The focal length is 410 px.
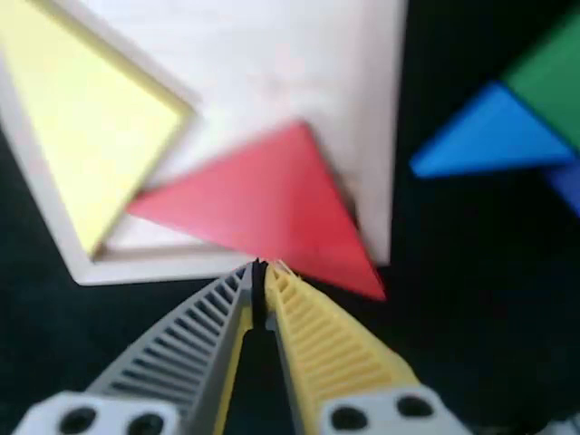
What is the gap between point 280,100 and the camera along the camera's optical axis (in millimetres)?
126

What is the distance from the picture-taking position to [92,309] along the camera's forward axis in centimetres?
17.4

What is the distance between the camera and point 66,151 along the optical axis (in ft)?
0.442

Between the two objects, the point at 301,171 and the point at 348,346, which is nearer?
the point at 348,346

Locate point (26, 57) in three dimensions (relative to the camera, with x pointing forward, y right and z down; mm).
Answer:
(122, -75, -46)

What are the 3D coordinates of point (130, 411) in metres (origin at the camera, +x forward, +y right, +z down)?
(0.070, -0.025, 0.034)

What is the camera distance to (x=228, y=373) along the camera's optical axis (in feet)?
0.324

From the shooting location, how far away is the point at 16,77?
0.125 meters

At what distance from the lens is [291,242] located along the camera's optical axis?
0.480ft

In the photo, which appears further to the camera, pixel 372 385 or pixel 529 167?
pixel 529 167

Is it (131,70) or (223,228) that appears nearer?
(131,70)

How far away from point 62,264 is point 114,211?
3.9cm

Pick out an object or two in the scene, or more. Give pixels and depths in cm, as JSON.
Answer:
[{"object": "wooden tray", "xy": [385, 101], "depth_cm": 12.1}, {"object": "seated yellow triangle", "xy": [91, 136], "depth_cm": 13.3}, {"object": "red triangle", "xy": [264, 213], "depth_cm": 14.2}]

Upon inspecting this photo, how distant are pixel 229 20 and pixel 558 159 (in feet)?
0.346

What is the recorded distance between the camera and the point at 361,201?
0.445ft

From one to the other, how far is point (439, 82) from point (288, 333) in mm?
85

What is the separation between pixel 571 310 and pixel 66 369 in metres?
0.218

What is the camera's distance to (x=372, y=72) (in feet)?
0.389
